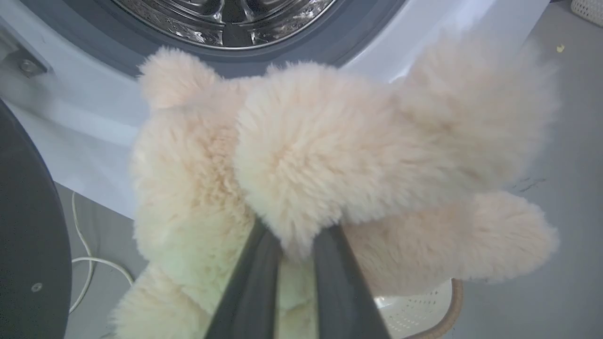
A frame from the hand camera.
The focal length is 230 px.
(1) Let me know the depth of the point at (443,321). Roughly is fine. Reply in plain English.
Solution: About 27 centimetres from the camera.
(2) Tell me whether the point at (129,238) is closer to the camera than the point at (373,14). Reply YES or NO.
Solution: NO
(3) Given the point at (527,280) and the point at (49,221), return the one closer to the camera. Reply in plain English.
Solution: The point at (49,221) is closest.
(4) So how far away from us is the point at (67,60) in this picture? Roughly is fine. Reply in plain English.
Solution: The point at (67,60) sits about 20 centimetres away.
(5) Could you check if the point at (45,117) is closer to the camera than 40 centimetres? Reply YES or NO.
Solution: YES
